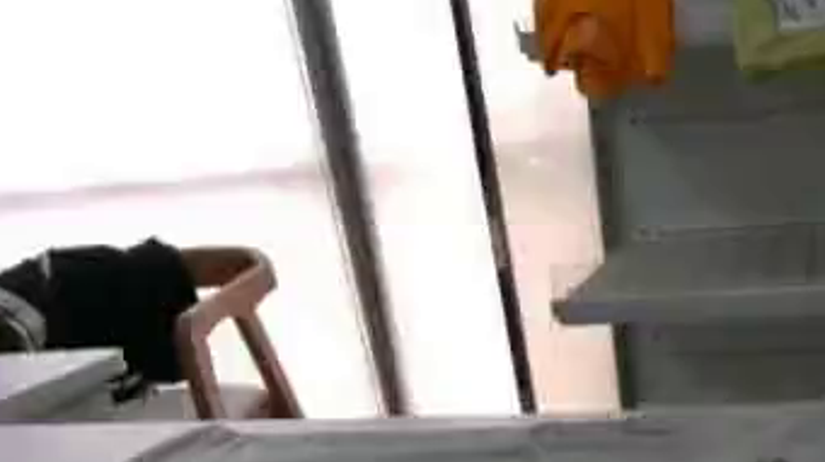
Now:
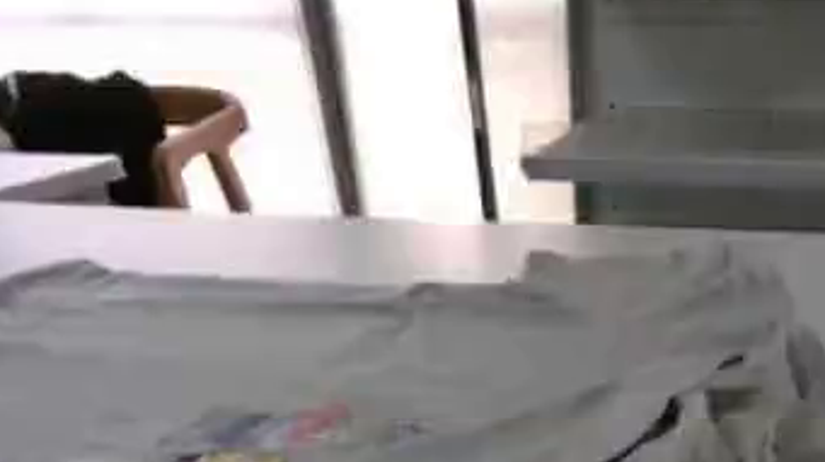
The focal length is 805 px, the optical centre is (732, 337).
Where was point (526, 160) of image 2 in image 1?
[558, 304]
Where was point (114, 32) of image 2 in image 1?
[149, 201]
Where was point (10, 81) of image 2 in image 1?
[44, 260]
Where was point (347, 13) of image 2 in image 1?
[372, 162]
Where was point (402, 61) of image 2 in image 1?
[429, 204]
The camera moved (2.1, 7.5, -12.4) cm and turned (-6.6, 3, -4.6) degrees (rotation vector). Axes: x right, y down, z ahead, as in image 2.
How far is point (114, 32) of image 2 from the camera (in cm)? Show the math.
Match in image 1: (149, 201)
Lens distortion: too large to triangulate
Depth ~ 191.7 cm
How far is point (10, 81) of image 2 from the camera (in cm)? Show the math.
Match in image 1: (44, 260)
Lens distortion: too large to triangulate
Depth ~ 163.5 cm
